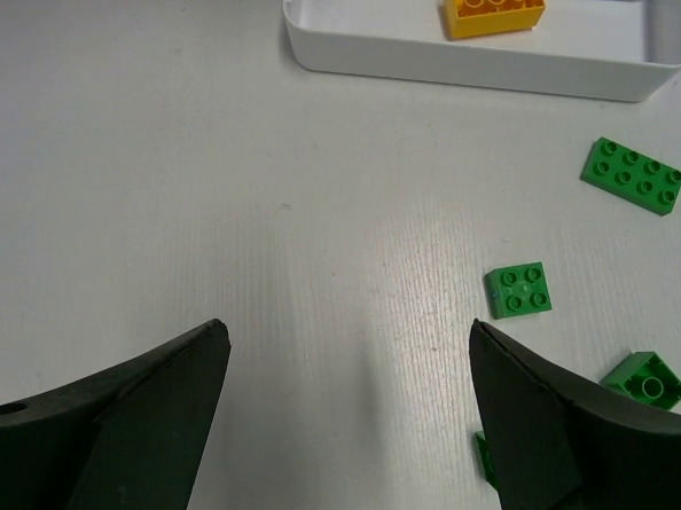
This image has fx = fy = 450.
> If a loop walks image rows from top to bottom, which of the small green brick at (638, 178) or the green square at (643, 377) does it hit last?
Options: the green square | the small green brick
the green square
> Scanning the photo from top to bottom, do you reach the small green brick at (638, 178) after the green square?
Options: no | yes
no
